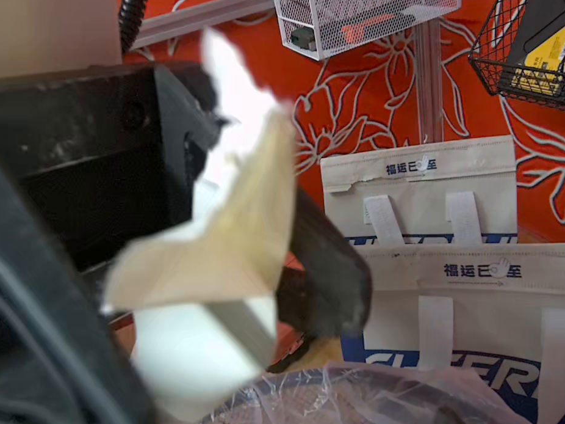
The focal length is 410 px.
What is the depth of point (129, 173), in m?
0.119
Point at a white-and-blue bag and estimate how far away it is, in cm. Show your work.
Pixel: (432, 193)
Endpoints: (324, 196), (515, 189)
Size in the image = sqrt((515 - 324)**2 + (196 - 189)**2) = 191 px
Actual size ~ 19.2 cm
Depth = focal length * actual size / size in the image = 410 * 19.2 / 191 = 41.2 cm
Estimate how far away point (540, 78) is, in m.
0.450
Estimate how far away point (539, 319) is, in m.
0.292
